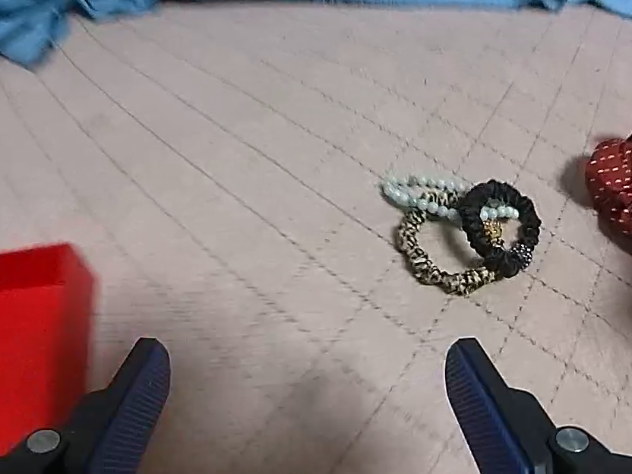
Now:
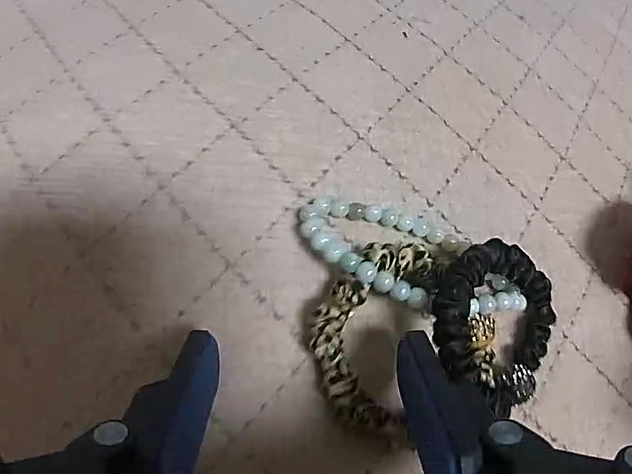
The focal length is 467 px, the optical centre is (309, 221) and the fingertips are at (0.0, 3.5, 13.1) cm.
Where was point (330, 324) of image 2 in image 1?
[408, 231]
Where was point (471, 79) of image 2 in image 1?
[471, 100]
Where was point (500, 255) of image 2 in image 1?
[495, 188]
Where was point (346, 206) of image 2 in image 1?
[406, 179]
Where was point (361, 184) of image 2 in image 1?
[413, 167]
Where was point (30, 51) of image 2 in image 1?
[192, 120]
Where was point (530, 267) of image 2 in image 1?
[516, 193]
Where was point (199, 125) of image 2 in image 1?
[315, 149]
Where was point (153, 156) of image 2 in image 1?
[293, 168]
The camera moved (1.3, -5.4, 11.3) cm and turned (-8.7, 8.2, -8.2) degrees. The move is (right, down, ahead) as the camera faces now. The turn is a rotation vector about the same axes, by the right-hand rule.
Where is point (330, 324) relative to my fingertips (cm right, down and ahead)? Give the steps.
Same point in image 1: (408, 231)
Lens distortion: small
Corrected for the turn = (408, 231) rotated by (8.7, -8.2, 8.2) degrees = (343, 170)
Disparity in y = 170 - 324 = -154 px
Pixels from centre = 170 - 221 = -51 px
Depth = (focal length · move down - pixels from centre · move ahead) / disparity = (467 · (-5.4) - (-51) · 11.3) / (-154) = (-2521.8 - (-576.3)) / (-154) = -1945.5 / (-154) = 12.6 cm
Right of the camera = (x - centre x) · depth / focal length = (330 - 309) · 12.6 / 467 = 0.6 cm
Down from the camera = (y - centre y) · depth / focal length = (324 - 221) · 12.6 / 467 = 2.8 cm
Offset = (right, down, depth) - fingertips = (0.6, 2.8, 12.6) - (0.0, 3.5, 13.1) = (0.6, -0.7, -0.5) cm
Is that point where the fingertips would close? yes
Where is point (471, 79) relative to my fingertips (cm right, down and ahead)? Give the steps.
Same point in image 1: (471, 100)
Lens distortion: too large to triangulate
Depth ≈ 19.2 cm
Right of the camera ≈ 7.2 cm
Down from the camera ≈ -6.3 cm
Offset = (right, down, depth) - fingertips = (7.2, -6.3, 19.2) - (0.0, 3.5, 13.1) = (7.2, -9.8, 6.1) cm
Is that point where the fingertips would close? no
